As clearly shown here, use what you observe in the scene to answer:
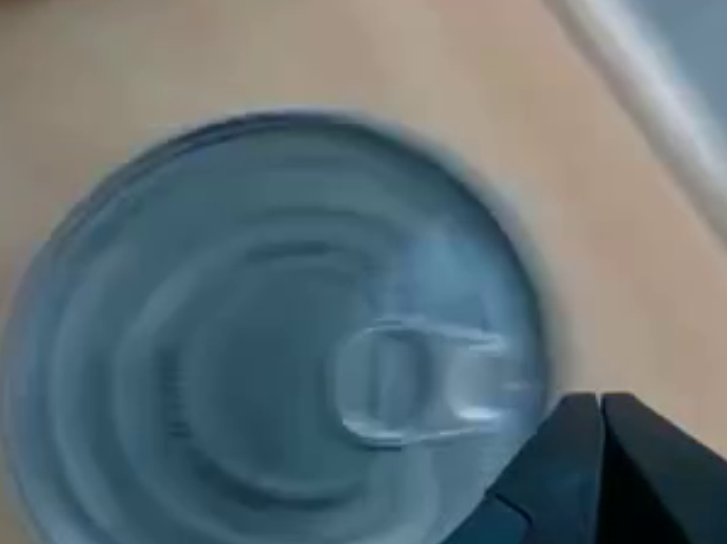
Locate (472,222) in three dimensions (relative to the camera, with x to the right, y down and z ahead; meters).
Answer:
(0.019, -0.009, 0.137)

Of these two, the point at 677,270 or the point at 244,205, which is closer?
the point at 244,205

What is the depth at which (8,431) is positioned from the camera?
13.6cm

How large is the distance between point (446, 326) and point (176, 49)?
0.246 ft

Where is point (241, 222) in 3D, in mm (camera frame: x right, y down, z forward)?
(-19, -8, 139)

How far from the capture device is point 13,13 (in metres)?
0.155

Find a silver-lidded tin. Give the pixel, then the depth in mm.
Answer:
(268, 348), 141 mm

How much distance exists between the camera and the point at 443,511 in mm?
134

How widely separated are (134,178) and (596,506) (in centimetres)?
9.5

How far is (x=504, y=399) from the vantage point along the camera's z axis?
0.440 ft

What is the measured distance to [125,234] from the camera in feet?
0.451

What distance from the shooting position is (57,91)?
0.156 metres

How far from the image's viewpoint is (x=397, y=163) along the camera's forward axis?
0.448 feet

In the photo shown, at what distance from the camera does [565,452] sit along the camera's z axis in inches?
3.17

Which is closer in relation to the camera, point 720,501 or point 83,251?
point 720,501

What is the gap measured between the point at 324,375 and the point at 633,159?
91 mm

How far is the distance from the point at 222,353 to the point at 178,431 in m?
0.014

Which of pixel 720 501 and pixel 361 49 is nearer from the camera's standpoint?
pixel 720 501
